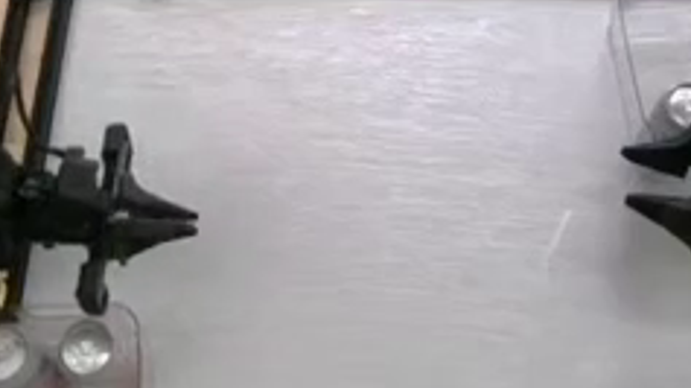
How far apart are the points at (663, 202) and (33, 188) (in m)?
0.587
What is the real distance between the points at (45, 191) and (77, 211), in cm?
6.5
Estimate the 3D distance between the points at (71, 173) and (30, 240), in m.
0.098
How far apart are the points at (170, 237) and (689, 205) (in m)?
0.486
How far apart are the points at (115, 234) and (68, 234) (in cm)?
4.3
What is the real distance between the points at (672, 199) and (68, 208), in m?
0.543
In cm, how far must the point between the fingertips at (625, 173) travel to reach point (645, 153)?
3.8
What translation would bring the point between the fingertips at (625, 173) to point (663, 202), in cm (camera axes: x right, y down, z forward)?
2.4, 2.4, -4.2
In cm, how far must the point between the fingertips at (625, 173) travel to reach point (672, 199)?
5.6
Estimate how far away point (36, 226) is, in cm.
85.1
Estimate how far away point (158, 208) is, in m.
0.892
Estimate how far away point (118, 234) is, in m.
0.856
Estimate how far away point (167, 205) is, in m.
0.895
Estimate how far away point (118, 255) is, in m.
0.862
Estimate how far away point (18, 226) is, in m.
0.858
